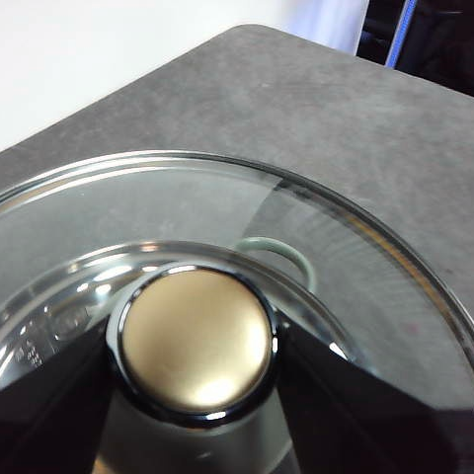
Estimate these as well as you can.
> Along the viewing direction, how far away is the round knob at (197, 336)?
I'd say 10.4 centimeters.
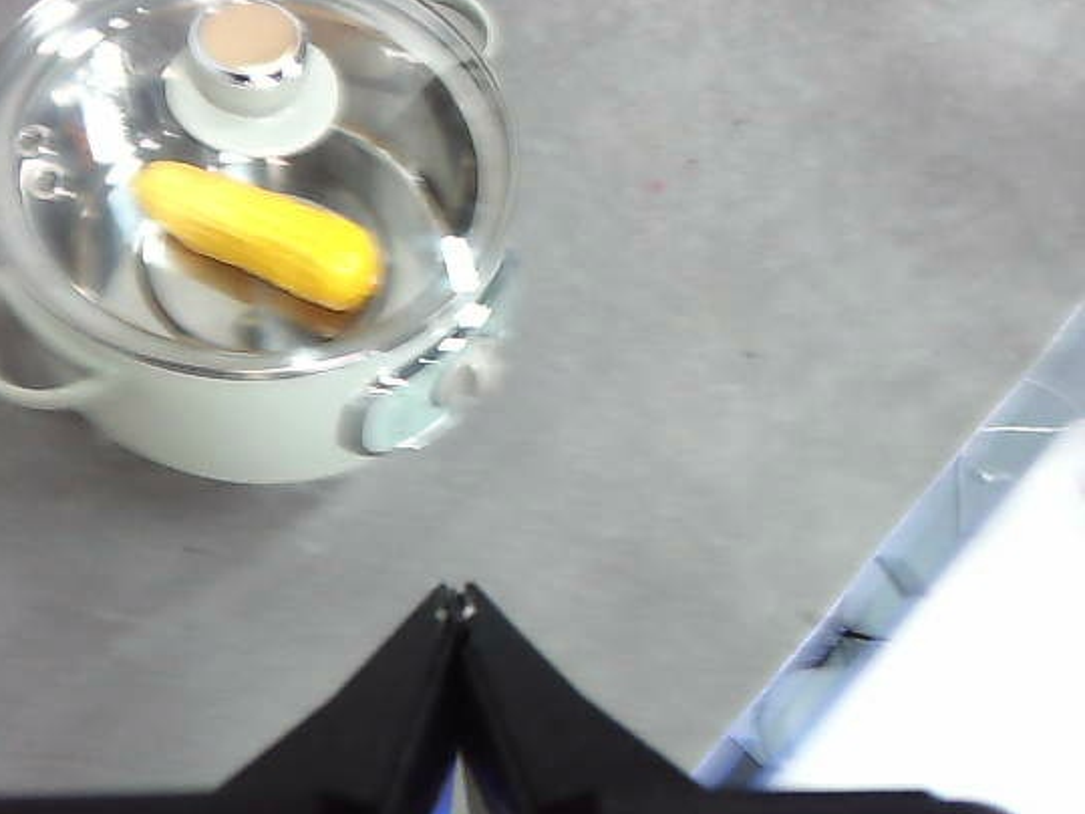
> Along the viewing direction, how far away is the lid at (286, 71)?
I'd say 36.1 centimeters.
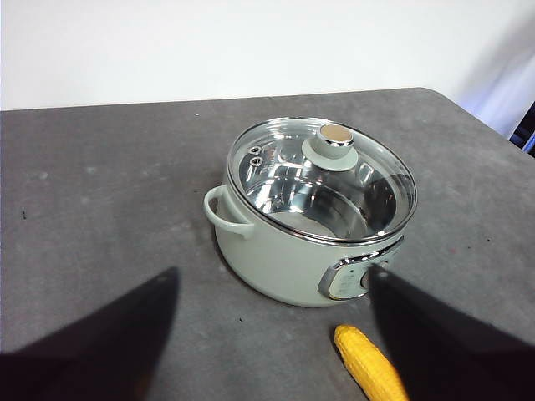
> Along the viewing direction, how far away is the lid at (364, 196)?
I'd say 55.8 centimeters.
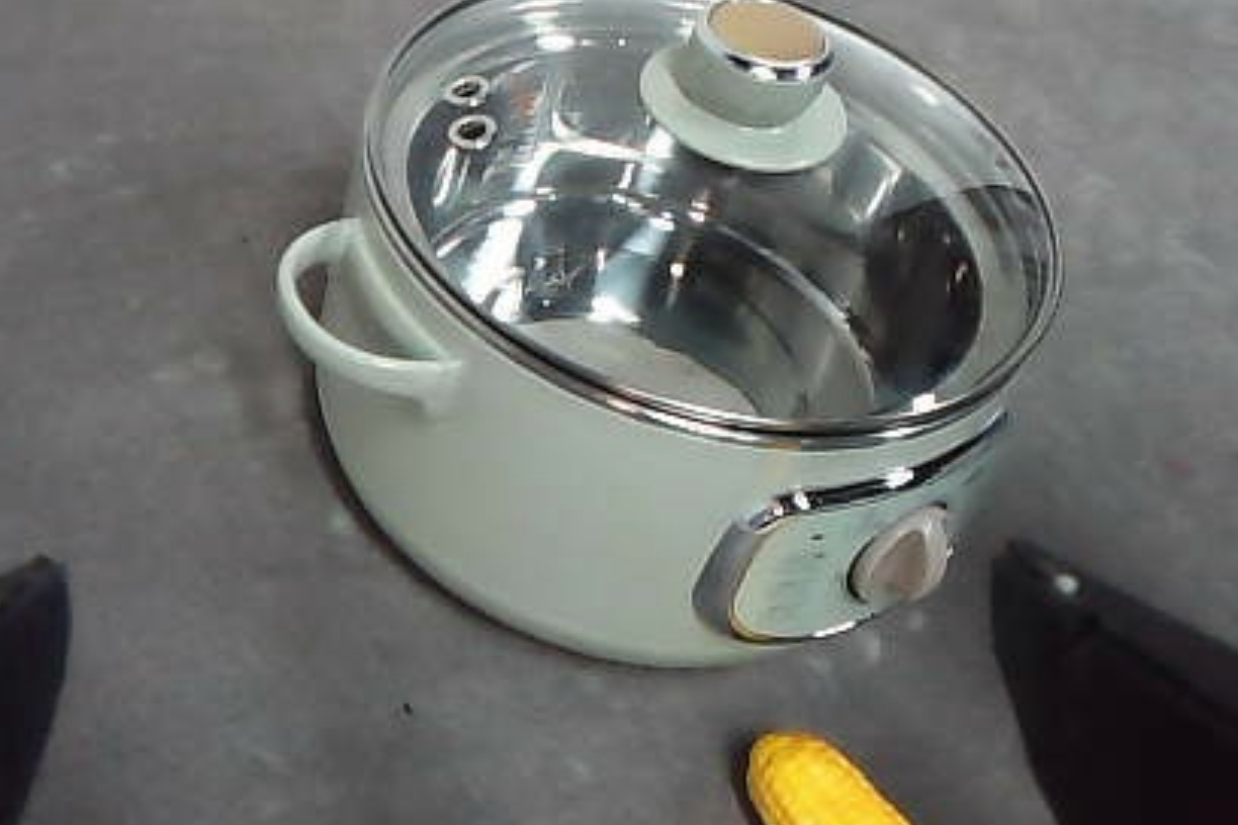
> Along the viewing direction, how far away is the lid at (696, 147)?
I'd say 43.0 centimeters.
